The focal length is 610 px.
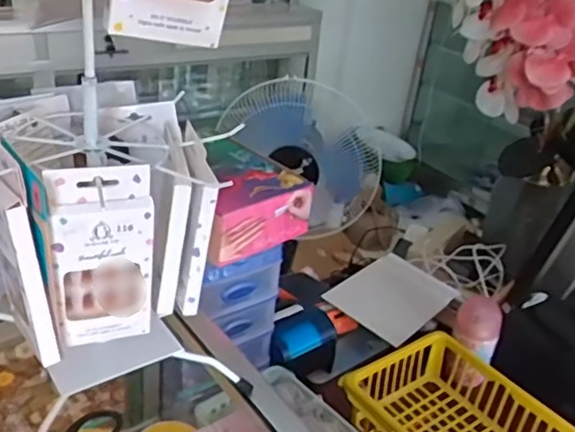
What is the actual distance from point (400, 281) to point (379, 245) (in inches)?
57.05

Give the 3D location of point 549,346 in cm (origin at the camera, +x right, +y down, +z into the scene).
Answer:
(40.4, 20.1, 94.5)

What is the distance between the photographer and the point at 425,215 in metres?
2.87

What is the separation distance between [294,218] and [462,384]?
1.310 ft

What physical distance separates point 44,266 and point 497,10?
0.85 m

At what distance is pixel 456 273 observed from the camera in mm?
1070

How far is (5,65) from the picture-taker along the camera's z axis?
1.61 m

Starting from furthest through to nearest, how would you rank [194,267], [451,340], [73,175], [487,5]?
[487,5]
[451,340]
[194,267]
[73,175]

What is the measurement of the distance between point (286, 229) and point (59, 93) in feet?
1.03

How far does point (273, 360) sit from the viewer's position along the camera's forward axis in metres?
0.83

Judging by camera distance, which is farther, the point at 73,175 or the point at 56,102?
the point at 56,102

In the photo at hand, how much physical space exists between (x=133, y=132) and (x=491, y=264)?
760mm

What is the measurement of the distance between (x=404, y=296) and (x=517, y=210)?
265 mm

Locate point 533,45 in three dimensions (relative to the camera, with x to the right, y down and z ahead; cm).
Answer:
(36.9, -25.5, 91.9)

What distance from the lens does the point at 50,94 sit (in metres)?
0.48

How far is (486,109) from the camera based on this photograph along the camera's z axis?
1.12 m

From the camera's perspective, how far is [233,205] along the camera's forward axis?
2.142 ft

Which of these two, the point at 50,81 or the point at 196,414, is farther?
the point at 50,81

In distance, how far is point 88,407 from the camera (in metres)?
1.77

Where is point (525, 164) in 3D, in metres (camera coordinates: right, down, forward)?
(0.403, -0.088, 1.040)

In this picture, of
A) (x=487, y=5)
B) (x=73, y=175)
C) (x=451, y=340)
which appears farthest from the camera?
(x=487, y=5)

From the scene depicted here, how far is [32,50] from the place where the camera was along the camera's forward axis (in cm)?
160.7

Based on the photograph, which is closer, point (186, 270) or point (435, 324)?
point (186, 270)
